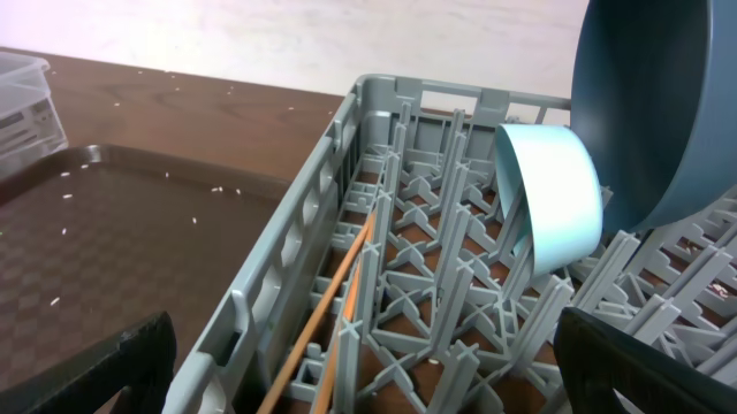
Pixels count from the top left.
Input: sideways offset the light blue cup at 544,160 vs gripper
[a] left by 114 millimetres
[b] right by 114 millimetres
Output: b
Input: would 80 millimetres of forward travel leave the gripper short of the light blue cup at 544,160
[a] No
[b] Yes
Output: b
